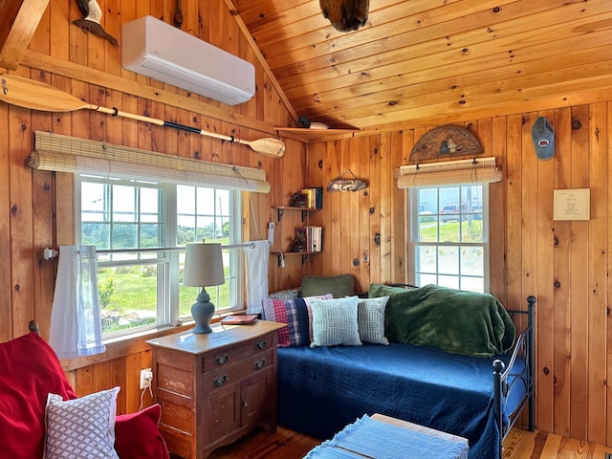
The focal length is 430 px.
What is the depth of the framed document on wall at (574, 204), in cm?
283.2
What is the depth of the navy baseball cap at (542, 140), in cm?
284.4
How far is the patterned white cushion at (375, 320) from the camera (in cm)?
319.1
